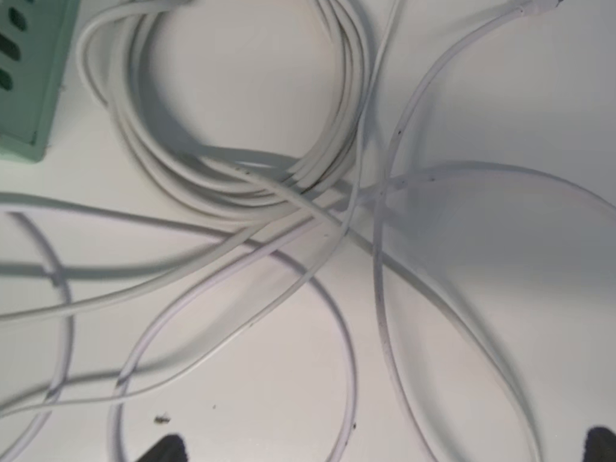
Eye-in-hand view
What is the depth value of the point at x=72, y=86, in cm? 21.3 centimeters.
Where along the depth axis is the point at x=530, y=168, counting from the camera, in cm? 19.8 centimeters.
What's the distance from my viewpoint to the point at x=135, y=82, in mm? 203 millimeters.
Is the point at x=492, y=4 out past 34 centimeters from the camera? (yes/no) No.
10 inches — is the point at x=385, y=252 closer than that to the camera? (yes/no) Yes.
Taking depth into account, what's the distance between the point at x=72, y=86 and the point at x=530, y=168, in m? 0.231 meters.
